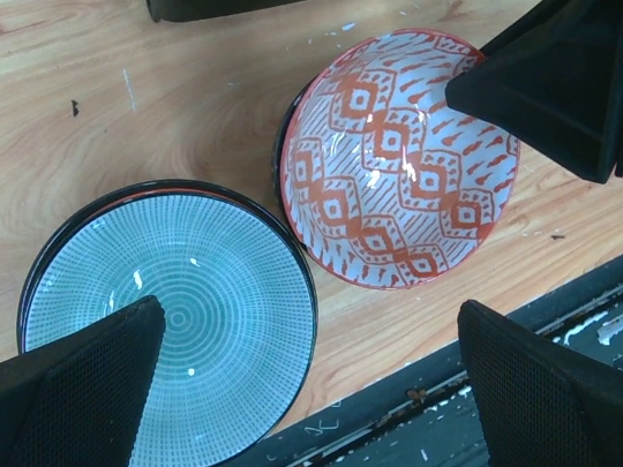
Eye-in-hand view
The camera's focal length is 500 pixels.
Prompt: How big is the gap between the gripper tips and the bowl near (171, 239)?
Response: 8 centimeters

